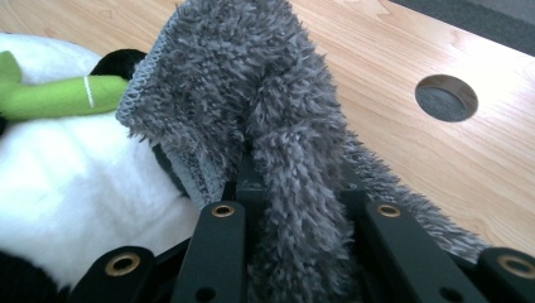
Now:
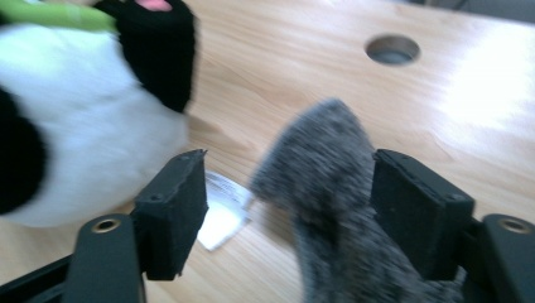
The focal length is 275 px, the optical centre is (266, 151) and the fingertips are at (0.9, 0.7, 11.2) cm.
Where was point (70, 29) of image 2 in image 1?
[81, 117]
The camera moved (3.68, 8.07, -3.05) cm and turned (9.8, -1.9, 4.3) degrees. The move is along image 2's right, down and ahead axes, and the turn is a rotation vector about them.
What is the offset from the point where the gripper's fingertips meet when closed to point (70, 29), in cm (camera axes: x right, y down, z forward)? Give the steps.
In image 1: (81, 117)
Lens distortion: small
Without the rotation = (81, 117) rotated by (-9.8, 1.9, -4.3) degrees = (94, 178)
Parallax in y = 178 - 29 = 149 px
Pixels from centre = 178 - 151 = 27 px
Depth = (focal length * move down - pixels from centre * move ahead) / parallax = (275 * 8.07 - 27 * (-3.05)) / 149 = (2219.25 - (-82.35)) / 149 = 2301.6 / 149 = 15.4 cm
Right of the camera = (x - centre x) * depth / focal length = (70 - 266) * 15.4 / 275 = -11.0 cm
Down from the camera = (y - centre y) * depth / focal length = (29 - 151) * 15.4 / 275 = -6.8 cm
From the fingertips = (right, down, depth) - fingertips = (-11.0, -6.8, 15.4) - (0.9, 0.7, 11.2) = (-11.9, -7.5, 4.2) cm
Between the fingers? no
